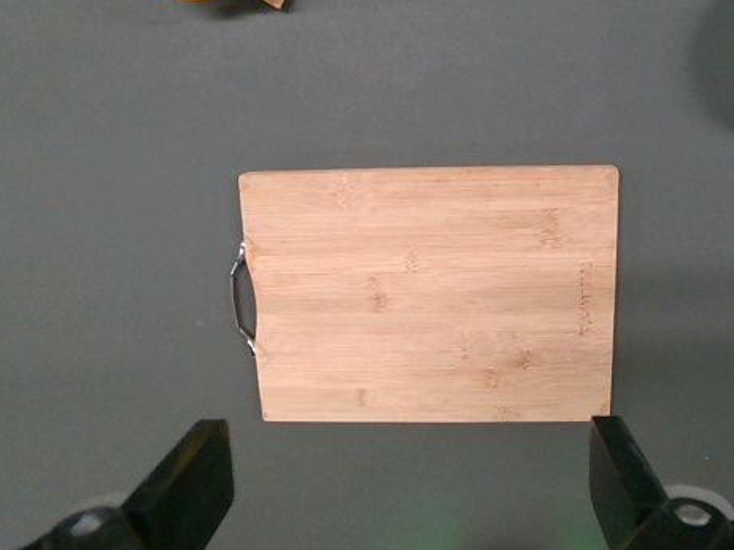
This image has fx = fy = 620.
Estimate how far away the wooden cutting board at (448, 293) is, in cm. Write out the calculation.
Actual span ≈ 32.6 cm
Edge pixels: (254, 293), (614, 293)
Span in the image = 614 − 254 = 360 px
Distance from the camera = focal length × actual span / span in the image = 620 × 32.6 / 360 = 56.1 cm
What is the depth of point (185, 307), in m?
0.577
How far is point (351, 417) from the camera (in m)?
0.587
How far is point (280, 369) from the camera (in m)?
0.580
